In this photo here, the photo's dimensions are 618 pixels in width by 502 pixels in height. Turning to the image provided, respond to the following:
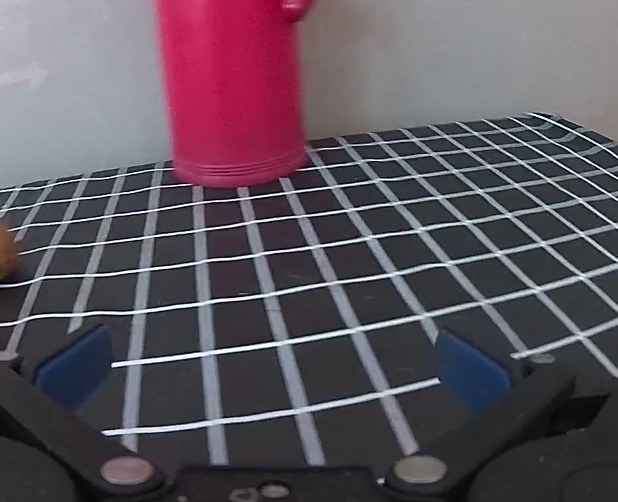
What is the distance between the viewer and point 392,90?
1.822 ft

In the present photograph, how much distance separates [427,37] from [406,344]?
421 millimetres

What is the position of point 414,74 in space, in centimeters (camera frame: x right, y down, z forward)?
(12.6, -20.6, 55.1)

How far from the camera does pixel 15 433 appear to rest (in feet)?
0.217

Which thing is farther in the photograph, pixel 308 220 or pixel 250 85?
pixel 250 85

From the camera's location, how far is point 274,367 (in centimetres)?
24.0

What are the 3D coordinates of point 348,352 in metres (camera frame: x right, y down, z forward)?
(0.020, 0.051, 0.247)

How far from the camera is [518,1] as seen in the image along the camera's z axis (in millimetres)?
535

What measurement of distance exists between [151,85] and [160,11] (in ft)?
0.369

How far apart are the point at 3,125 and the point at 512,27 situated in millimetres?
627

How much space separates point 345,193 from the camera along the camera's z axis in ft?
1.356

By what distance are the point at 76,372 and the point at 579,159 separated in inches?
19.75

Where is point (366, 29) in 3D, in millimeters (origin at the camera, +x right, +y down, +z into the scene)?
(68, -246, 515)

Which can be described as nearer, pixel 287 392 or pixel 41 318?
pixel 287 392

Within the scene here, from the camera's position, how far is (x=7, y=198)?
437mm

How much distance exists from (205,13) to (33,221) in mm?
234

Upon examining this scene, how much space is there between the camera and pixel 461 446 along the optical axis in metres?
0.064

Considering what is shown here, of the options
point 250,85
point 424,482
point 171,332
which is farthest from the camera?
point 250,85

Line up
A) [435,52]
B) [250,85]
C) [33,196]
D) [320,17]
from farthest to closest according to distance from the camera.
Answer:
[435,52], [320,17], [33,196], [250,85]

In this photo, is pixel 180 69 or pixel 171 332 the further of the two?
pixel 180 69

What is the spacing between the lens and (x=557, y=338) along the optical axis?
0.793 feet

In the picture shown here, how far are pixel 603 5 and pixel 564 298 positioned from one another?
0.551 metres

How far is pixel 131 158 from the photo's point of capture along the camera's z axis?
520mm
